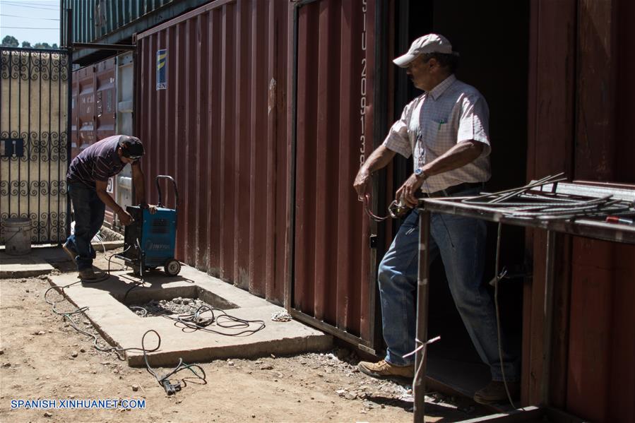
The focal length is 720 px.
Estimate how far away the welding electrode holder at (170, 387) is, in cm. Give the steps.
Endpoints: (161, 385), (181, 385)
True span ~ 12.4 cm
Span in the image = 181 - 161 = 20 px
Distance = focal length * true span / span in the image = 720 * 12.4 / 20 = 446.4 cm
